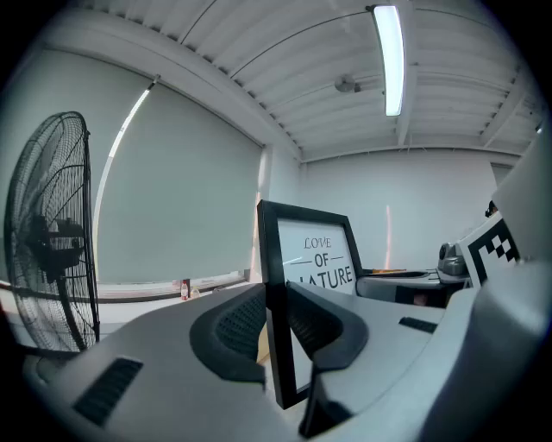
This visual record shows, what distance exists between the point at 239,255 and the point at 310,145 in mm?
2769

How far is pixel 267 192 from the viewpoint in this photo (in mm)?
2120

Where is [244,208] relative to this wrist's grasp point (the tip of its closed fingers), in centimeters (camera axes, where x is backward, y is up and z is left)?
(-186.0, 22.6, 50.3)

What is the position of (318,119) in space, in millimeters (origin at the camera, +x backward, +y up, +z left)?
(-1952, 1804, -755)

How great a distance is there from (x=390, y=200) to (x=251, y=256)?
2838 mm

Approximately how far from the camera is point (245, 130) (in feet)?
6.275

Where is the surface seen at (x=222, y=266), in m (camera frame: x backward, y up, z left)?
(-1.629, -0.629, 0.722)

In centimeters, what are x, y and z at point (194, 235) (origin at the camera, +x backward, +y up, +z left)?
(-133.2, -17.7, 93.1)

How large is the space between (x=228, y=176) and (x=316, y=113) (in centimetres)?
183.9

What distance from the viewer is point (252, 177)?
6.931 ft

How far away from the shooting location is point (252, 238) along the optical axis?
6.915 feet

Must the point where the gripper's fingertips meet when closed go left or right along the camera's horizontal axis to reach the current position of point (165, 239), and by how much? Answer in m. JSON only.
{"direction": "left", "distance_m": 1.125}

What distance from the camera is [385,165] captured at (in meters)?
2.185

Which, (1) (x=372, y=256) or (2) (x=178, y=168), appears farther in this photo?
(1) (x=372, y=256)

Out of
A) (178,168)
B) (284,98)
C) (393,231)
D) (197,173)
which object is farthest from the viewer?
(393,231)

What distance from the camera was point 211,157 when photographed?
1492 mm

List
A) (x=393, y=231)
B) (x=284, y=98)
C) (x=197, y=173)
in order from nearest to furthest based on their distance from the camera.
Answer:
(x=197, y=173) < (x=284, y=98) < (x=393, y=231)

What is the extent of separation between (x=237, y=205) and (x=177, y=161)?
968 millimetres

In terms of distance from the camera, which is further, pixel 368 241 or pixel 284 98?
pixel 368 241

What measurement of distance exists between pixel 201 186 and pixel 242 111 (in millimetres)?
1259

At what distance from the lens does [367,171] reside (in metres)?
2.379

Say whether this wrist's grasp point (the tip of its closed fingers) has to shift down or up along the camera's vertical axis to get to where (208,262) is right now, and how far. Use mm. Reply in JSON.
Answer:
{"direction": "down", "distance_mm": 469}

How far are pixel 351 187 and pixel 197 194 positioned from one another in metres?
2.804

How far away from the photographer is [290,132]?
2382 millimetres

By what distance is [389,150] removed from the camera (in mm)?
2137

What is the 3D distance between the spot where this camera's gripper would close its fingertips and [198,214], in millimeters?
1567
